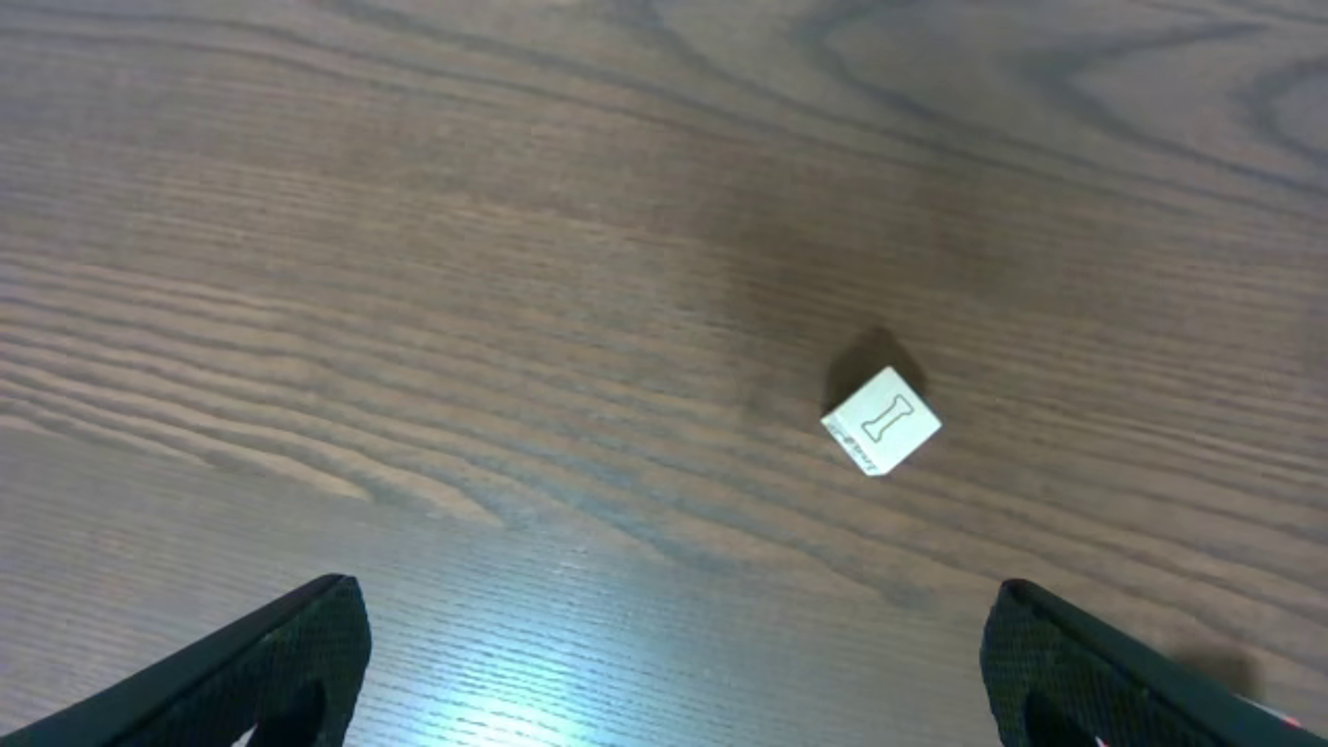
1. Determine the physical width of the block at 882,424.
Roughly 0.033 m.
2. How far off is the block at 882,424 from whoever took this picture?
Looks like 0.256 m.
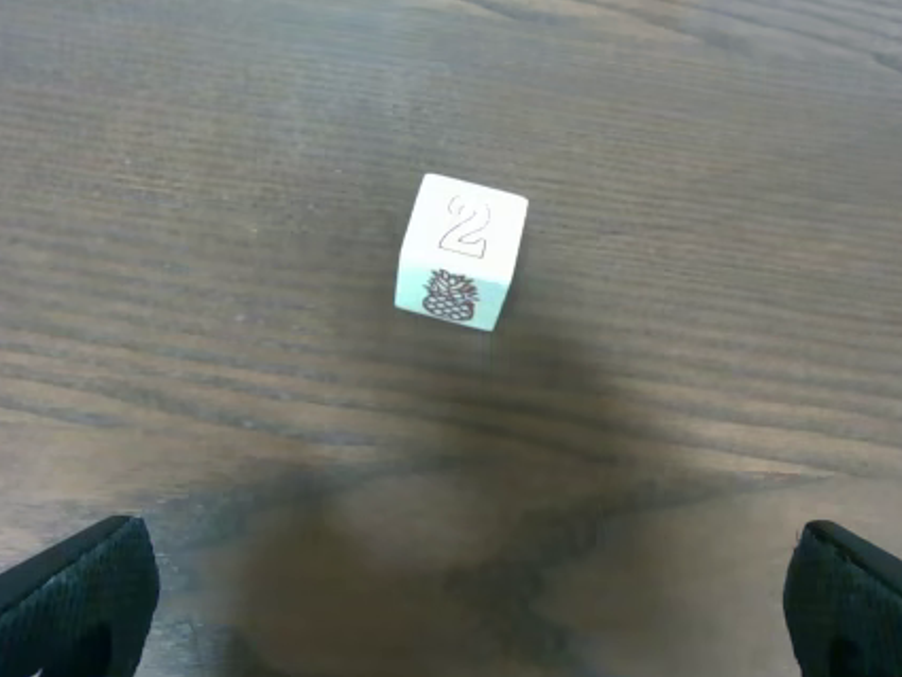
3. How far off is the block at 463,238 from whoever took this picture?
Looks like 0.182 m.
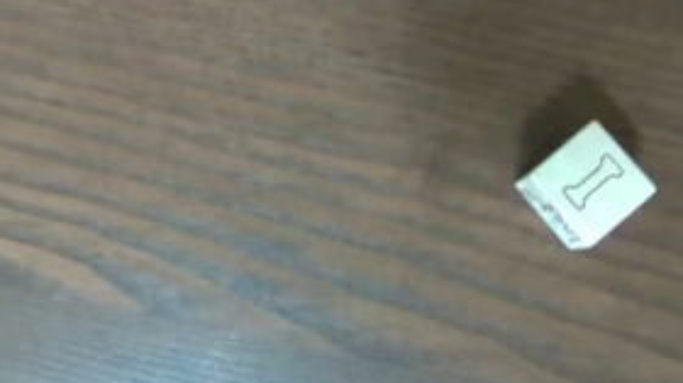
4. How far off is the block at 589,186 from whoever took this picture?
Looks like 0.256 m.
